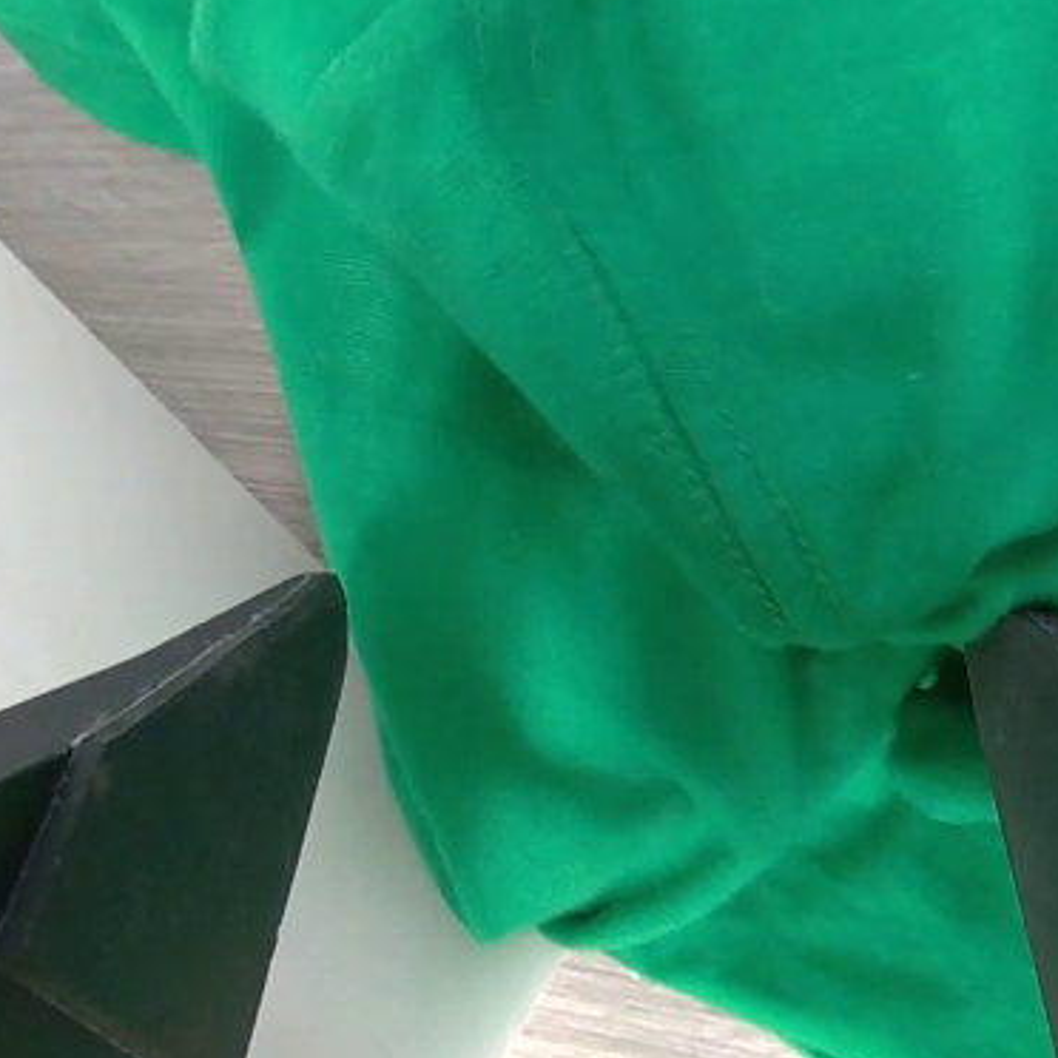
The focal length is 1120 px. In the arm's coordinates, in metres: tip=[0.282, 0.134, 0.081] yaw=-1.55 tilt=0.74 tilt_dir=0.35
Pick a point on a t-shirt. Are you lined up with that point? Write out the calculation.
T-shirt: pixel (894, 223)
Where the gripper would land if lowered vertically: (652, 607)
Error right in the image: about 0.030 m
Error up in the image: about 0.050 m
Image right, in the arm's axes = (cos(yaw), sin(yaw)) = (cos(-1.55), sin(-1.55)) = (0.021, -1.000)
Image up, in the arm's axes = (-sin(yaw), cos(yaw)) = (1.000, 0.021)
Move = error right * image right + error up * image up = 0.030 * (0.021, -1.000) + 0.050 * (1.000, 0.021) = (0.051, -0.029) m
Target = tip + move = (0.282, 0.134) + (0.051, -0.029) = (0.333, 0.105) m
Distance to move = sqrt(0.051^2 + (-0.029)^2) = 0.059 m
Lined up (within 0.02 m)? 0.059 >= 0.02, so no
